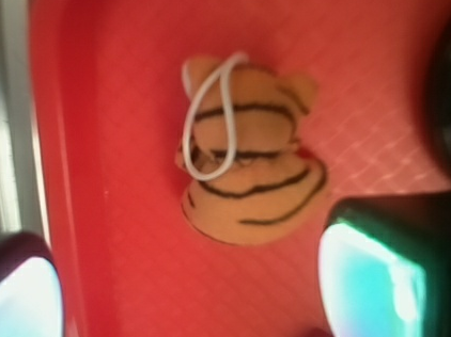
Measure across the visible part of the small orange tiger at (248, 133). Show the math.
Physical span ≈ 5.2 cm
Edges: (242, 54), (258, 244)
Apparent span = √((258 − 242)² + (244 − 54)²) = 191 px
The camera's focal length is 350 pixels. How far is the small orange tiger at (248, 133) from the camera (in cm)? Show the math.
Depth = focal length × physical span ÷ apparent span = 350 × 5.2 ÷ 191 = 9.5 cm
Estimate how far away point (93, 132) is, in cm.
13.1
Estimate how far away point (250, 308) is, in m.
0.14
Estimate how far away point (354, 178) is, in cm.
12.5
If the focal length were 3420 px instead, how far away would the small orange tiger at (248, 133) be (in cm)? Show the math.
Depth = focal length × physical span ÷ apparent span = 3420 × 5.2 ÷ 191 = 93.1 cm
